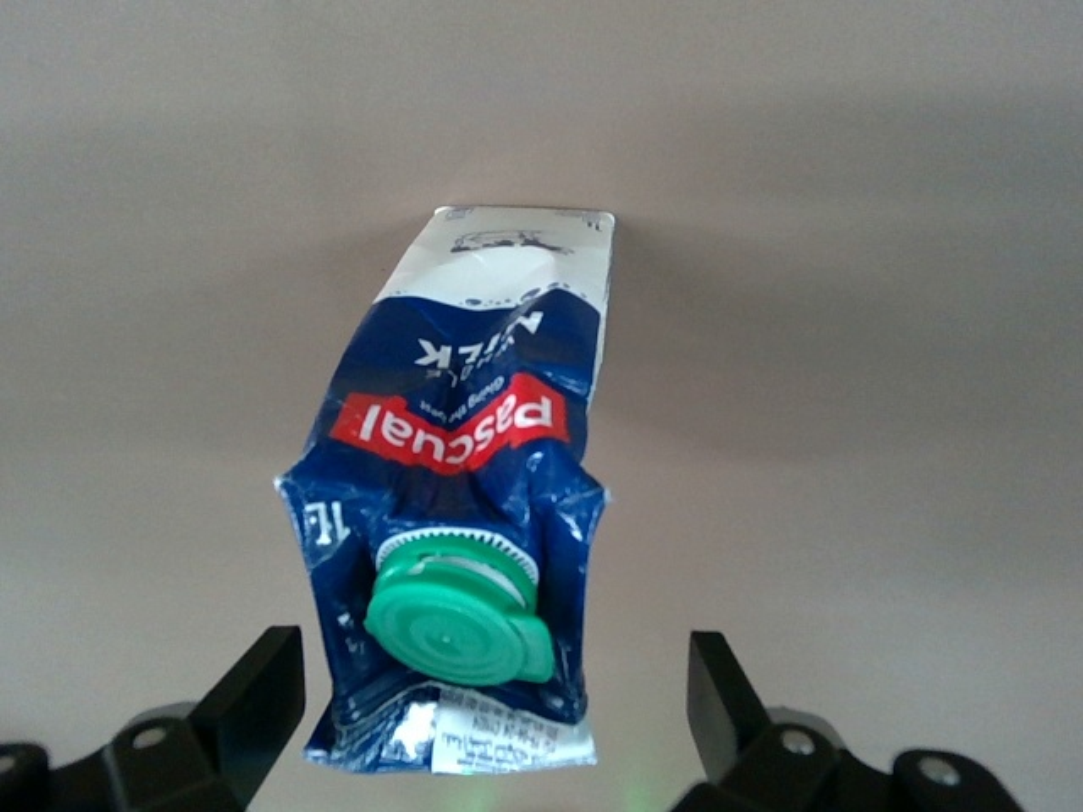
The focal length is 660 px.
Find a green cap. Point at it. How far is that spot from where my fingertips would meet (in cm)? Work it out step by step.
Where the fingertips would meet: at (502, 647), depth ≈ 16.4 cm
Green cap: at (459, 616), depth ≈ 11.2 cm
Forward = object depth − fingertip depth = 11.2 − 16.4 = -5.2 cm
Right of the fingertips ≈ -0.4 cm
Down from the fingertips ≈ -2.4 cm
Straight-line distance = √(forward² + right² + down²) = √((-5.2)² + (-0.4)² + (-2.4)²) = 5.7 cm
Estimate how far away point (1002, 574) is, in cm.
35.6
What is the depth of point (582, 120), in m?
0.25
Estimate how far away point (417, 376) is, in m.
0.15
